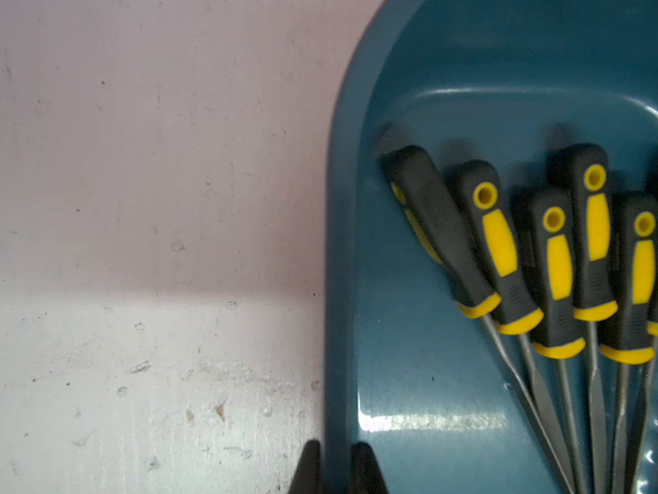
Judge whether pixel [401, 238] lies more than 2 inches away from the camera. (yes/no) yes
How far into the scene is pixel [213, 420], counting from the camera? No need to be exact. approx. 6 inches
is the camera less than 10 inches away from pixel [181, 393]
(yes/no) yes
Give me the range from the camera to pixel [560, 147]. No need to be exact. approx. 5 inches
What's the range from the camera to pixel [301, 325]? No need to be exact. approx. 6 inches
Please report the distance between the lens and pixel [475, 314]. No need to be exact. approx. 5 inches
